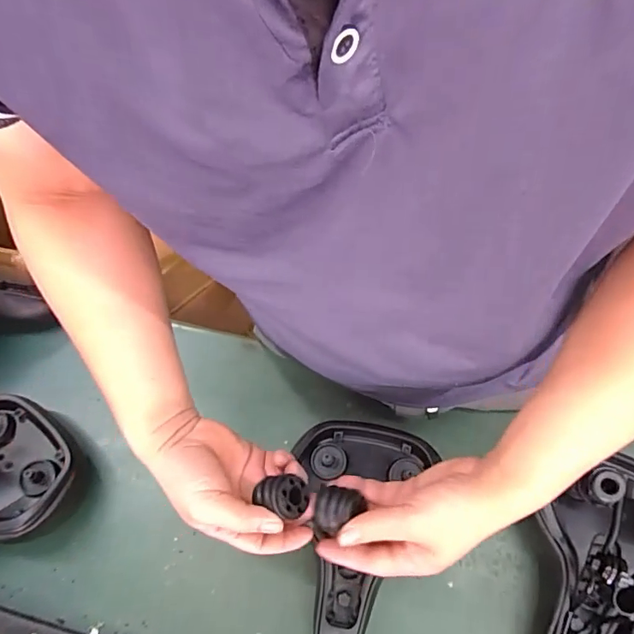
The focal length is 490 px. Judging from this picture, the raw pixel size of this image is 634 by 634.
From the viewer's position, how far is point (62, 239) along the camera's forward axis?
369 mm

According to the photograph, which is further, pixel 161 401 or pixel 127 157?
pixel 161 401

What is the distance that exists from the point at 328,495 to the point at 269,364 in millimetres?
292

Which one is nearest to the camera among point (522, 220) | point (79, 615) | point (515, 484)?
point (522, 220)

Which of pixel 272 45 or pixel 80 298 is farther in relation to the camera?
pixel 80 298

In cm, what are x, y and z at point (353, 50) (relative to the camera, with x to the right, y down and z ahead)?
(1.3, -8.9, 17.9)

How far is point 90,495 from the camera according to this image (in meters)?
0.593

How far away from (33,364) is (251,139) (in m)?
0.598

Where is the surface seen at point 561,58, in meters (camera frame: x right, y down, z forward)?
(0.081, -0.084, 0.170)

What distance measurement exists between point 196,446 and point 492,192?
0.988 ft

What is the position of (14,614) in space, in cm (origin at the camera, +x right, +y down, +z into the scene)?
(-33.9, 33.5, 51.9)

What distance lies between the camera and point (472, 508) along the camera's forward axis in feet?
1.125

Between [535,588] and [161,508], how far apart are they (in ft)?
1.461

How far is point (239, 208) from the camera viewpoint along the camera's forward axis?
251mm

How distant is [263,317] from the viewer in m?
0.353

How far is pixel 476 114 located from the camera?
0.666 ft

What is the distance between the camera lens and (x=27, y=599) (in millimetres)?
534

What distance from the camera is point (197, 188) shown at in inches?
9.43

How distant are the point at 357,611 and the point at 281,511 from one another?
0.194 m

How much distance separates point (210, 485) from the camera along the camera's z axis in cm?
37.5

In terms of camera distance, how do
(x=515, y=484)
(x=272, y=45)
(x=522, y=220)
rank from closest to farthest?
(x=272, y=45)
(x=522, y=220)
(x=515, y=484)

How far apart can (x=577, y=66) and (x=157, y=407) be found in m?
0.360

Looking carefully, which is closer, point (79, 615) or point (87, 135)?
point (87, 135)
